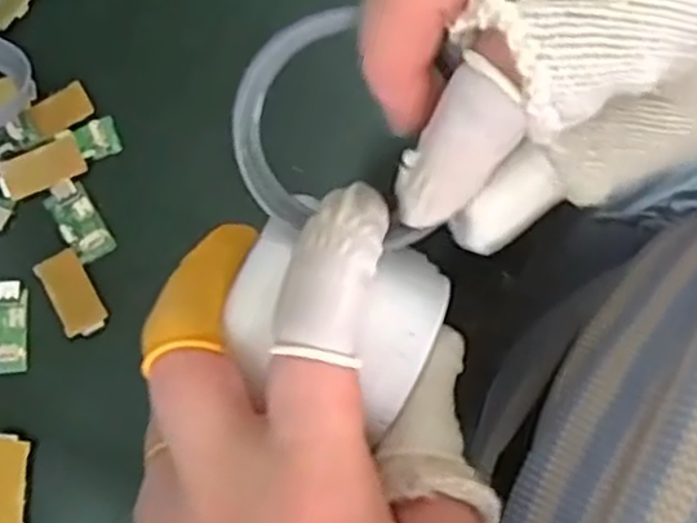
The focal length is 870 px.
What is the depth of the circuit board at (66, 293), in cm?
31.7
